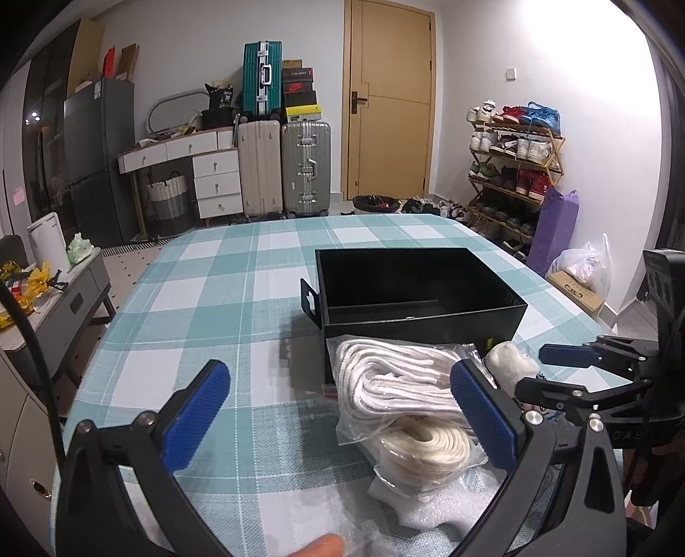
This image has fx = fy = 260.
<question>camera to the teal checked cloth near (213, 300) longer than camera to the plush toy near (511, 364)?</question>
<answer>yes</answer>
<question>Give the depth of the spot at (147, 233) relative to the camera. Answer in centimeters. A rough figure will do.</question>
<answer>169 cm or so.</answer>
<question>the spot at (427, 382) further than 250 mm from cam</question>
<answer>no</answer>
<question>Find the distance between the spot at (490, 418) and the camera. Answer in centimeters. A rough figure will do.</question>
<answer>7 cm, roughly.</answer>
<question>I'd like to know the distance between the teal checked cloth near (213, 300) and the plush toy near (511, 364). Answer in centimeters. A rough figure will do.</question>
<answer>Roughly 33 cm.</answer>
